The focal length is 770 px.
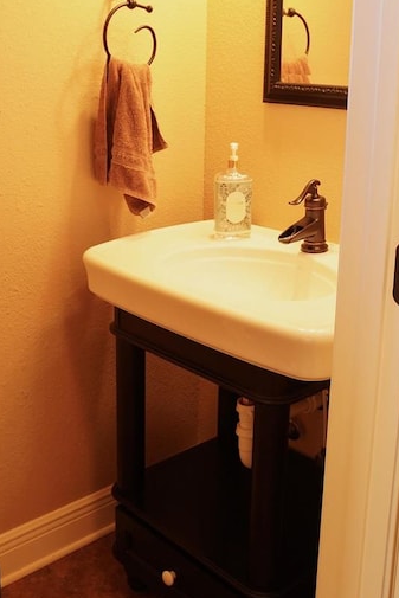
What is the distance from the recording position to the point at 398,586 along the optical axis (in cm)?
116

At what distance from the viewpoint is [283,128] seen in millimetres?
1992

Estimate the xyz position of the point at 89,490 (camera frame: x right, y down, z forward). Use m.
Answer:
(-0.31, 0.54, 2.24)

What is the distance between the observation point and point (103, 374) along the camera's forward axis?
2.17 metres

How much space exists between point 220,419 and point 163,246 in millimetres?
649

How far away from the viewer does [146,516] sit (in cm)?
192

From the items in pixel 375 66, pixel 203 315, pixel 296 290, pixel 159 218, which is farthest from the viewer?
pixel 159 218

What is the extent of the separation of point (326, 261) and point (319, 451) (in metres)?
0.64

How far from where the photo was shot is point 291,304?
1.52 meters

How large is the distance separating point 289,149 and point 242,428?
2.36ft

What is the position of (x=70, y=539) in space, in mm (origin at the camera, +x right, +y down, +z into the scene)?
(-361, 668, 2224)

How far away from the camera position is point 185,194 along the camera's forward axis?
2.23 m

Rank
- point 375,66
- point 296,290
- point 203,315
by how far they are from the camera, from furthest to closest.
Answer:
point 296,290
point 203,315
point 375,66

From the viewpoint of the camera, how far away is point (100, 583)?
2113 mm

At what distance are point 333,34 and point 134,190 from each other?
0.61 meters

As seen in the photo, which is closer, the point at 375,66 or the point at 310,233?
the point at 375,66

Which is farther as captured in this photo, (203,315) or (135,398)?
(135,398)

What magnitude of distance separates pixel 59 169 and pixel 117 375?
534 millimetres

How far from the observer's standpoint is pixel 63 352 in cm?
205

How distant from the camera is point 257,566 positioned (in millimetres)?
1658

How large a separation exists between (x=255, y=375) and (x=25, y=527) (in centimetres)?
91

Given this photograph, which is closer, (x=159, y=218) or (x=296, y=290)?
(x=296, y=290)

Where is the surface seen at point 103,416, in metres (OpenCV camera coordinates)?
(-0.27, 0.33, 2.21)
